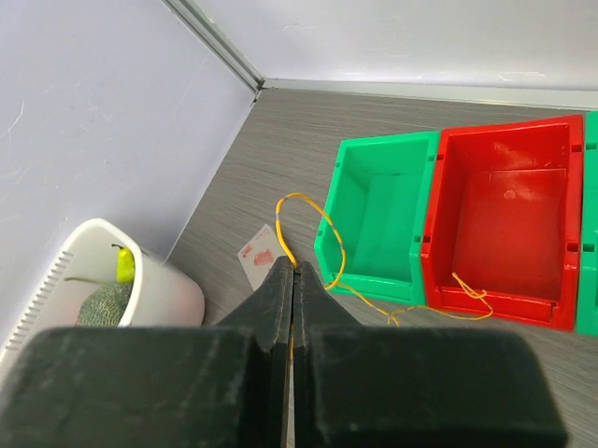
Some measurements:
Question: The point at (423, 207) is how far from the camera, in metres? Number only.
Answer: 0.359

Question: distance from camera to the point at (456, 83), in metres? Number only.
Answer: 0.494

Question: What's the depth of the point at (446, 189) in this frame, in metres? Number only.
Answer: 0.366

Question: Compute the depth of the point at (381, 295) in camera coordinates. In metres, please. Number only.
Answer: 0.394

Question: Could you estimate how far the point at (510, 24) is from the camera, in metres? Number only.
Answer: 0.379

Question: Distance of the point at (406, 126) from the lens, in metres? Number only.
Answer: 0.506

